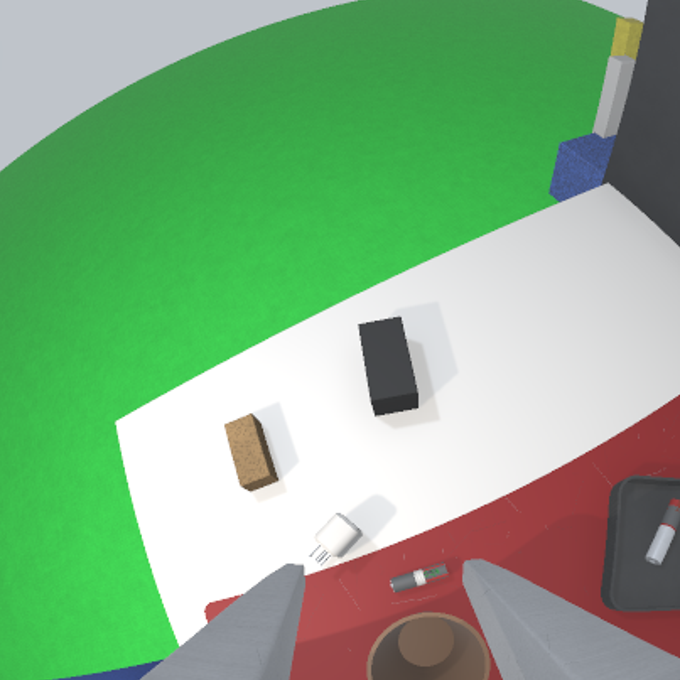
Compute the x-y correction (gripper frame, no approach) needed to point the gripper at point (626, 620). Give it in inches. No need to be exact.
right by 10 inches, then down by 7 inches
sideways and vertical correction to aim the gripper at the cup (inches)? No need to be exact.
right by 2 inches, then down by 8 inches
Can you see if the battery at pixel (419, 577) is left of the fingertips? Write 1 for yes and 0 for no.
0
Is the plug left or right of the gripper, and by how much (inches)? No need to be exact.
left by 1 inch
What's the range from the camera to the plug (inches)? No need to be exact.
13 inches
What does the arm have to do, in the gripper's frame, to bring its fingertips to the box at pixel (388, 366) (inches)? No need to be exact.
right by 1 inch, then up by 3 inches, then forward by 11 inches
